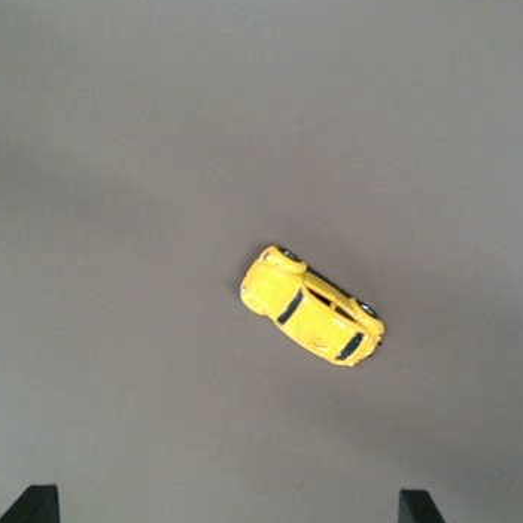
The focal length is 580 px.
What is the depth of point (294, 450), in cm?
46.5
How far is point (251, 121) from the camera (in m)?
0.384
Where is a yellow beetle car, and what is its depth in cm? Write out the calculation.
Location: (283, 289)
Endpoints: (250, 267), (371, 351)
Span in the image = sqrt((371 - 250)^2 + (351 - 267)^2) = 147 px
Real span ≈ 10.3 cm
Distance from the camera = focal length * real span / span in the image = 580 * 10.3 / 147 = 40.6 cm
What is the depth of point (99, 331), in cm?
45.2
